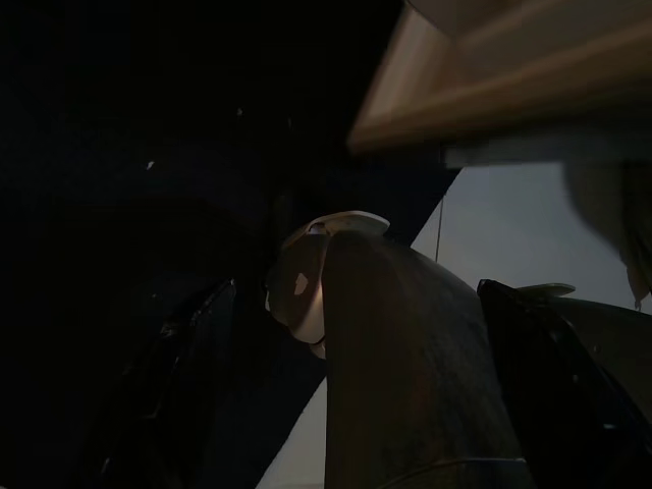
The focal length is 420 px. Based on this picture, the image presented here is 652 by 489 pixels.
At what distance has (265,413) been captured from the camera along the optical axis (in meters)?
0.637

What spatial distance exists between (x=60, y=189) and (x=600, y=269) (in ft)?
3.194

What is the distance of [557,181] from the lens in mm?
805

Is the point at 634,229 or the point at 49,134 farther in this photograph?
the point at 634,229

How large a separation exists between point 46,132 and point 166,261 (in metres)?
0.220

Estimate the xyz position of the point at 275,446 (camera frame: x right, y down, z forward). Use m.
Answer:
(-0.088, 0.320, 0.649)

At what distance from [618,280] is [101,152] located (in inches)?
38.90

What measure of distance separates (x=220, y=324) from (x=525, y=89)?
0.754 ft

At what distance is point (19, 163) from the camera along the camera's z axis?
519 mm

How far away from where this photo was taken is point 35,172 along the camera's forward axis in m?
0.525

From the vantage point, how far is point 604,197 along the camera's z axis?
843 millimetres

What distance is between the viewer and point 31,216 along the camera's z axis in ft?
1.738

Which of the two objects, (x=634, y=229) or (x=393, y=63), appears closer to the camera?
(x=393, y=63)

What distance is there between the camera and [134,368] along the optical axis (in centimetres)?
7.5

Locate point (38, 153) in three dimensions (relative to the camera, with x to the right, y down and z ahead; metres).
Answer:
(-0.375, -0.115, 0.524)

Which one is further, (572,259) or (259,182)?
(572,259)

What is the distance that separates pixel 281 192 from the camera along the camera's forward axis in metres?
0.614

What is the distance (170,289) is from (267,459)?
310 millimetres

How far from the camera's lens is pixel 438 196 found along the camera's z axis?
0.698m

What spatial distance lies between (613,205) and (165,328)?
0.989 metres

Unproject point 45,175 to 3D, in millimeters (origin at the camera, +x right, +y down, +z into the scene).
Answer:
(-369, -88, 528)
